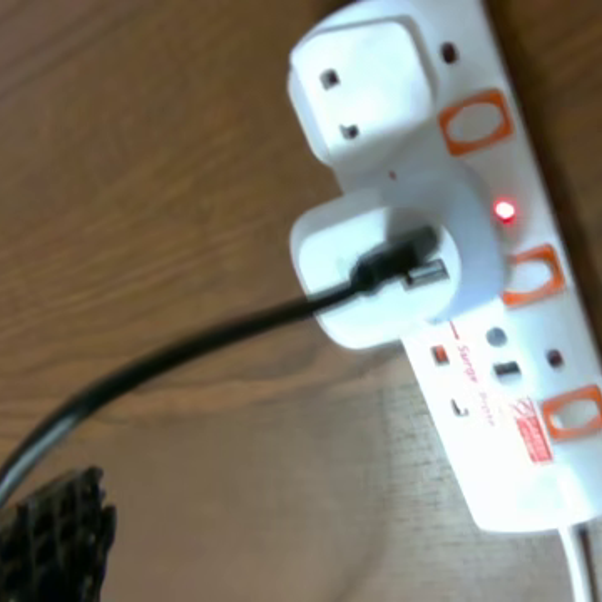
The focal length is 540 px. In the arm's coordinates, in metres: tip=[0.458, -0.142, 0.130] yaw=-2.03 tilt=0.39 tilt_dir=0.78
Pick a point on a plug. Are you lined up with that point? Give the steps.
Plug: at (435, 203)
Going straight down, the gripper lands at: (468, 306)
Offset right in the picture ≈ -0.006 m
Offset up in the picture ≈ 0.042 m
Picture right, in the arm's axes = (cos(yaw), sin(yaw)) = (cos(-2.03), sin(-2.03)) = (-0.443, -0.896)
Picture up, in the arm's axes = (-sin(yaw), cos(yaw)) = (0.896, -0.443)
Move = offset right × picture right + offset up × picture up = -0.006 × (-0.443, -0.896) + 0.042 × (0.896, -0.443) = (0.040, -0.013) m
New position = tip + move = (0.458, -0.142) + (0.040, -0.013) = (0.498, -0.155) m
Distance to move = √(0.040² + (-0.013)²) = 0.042 m
Lined up (within 0.02 m)? 0.042 ≥ 0.02, so no
